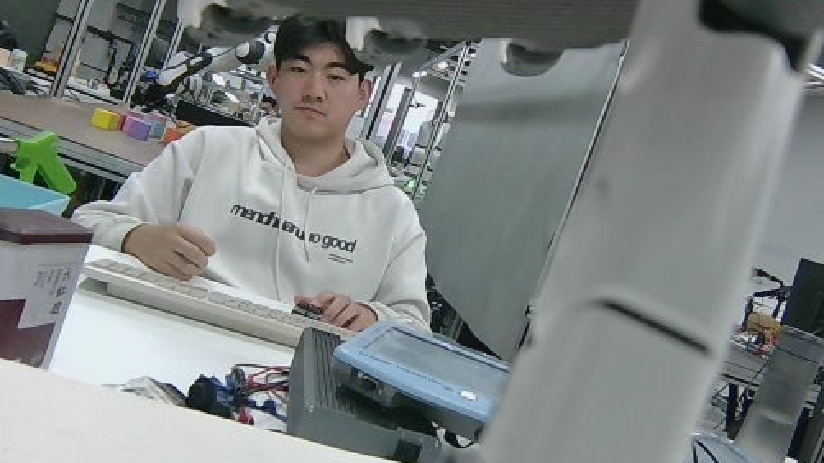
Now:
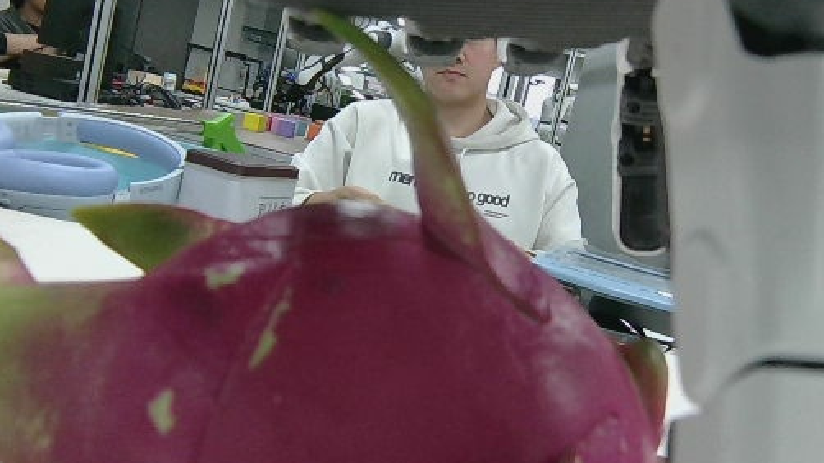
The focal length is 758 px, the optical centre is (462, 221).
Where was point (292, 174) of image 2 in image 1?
[83, 237]
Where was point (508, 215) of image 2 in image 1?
[352, 261]
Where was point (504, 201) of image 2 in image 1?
[350, 245]
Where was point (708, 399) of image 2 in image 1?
on the gripper
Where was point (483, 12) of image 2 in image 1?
on the gripper
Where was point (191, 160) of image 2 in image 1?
out of view
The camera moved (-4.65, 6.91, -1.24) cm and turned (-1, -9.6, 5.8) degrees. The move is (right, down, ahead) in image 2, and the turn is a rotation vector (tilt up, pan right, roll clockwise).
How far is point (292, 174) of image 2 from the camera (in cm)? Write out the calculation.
In image 1: (83, 237)
Lens distortion: small
With the camera's turn undone = (83, 237) rotated by (1, 9.6, -5.8) degrees = (233, 253)
Shift in y = 253 − 174 = 79 px
Pixels from centre = 253 − 221 = 32 px
Depth = (focal length × move down − pixels from centre × move ahead) / shift = (758 × 6.91 − 32 × (-1.24)) / 79 = (5237.78 − (-39.68)) / 79 = 5277.46 / 79 = 66.8 cm
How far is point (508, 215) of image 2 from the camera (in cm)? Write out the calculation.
In image 1: (352, 261)
Lens distortion: small
With the camera's turn undone = (352, 261) rotated by (1, 9.6, -5.8) degrees = (483, 252)
Shift in y = 252 − 215 = 37 px
Pixels from centre = 252 − 221 = 31 px
Depth = (focal length × move down − pixels from centre × move ahead) / shift = (758 × 6.91 − 31 × (-1.24)) / 37 = (5237.78 − (-38.44)) / 37 = 5276.22 / 37 = 142.6 cm
